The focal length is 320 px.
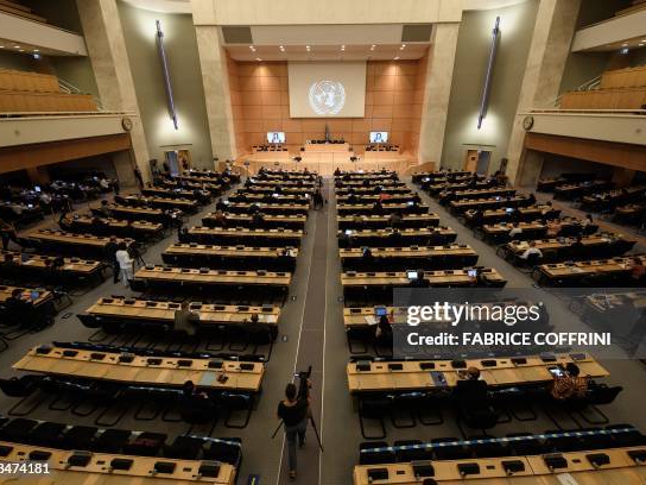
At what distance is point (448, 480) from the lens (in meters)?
4.22

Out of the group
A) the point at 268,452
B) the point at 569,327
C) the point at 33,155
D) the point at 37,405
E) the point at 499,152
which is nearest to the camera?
the point at 268,452

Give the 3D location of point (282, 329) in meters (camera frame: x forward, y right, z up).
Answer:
(8.29, -1.06, -2.26)

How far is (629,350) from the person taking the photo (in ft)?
24.8

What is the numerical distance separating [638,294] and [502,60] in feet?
66.0

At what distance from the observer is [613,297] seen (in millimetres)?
8213

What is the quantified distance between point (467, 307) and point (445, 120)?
68.1 feet

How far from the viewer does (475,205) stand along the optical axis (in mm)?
15529

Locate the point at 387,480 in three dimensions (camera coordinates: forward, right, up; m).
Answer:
(4.22, 0.86, -3.15)

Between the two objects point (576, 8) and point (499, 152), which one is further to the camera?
point (499, 152)

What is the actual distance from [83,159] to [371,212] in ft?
67.2

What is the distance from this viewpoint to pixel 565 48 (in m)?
18.0

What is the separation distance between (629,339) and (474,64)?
21797 millimetres

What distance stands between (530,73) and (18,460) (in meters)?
26.0

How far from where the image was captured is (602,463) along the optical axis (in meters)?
4.33

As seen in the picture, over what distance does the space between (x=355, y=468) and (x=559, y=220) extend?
1364cm

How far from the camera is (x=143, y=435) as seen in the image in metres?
5.08

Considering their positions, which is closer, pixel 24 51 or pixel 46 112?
pixel 46 112

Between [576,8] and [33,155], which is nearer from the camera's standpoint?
[33,155]

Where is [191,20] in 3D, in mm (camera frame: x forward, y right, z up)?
(23060, -9398, 15868)

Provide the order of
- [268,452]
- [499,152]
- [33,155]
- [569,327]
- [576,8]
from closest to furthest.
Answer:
1. [268,452]
2. [569,327]
3. [33,155]
4. [576,8]
5. [499,152]

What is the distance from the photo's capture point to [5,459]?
4.52 metres

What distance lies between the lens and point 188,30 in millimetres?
23268
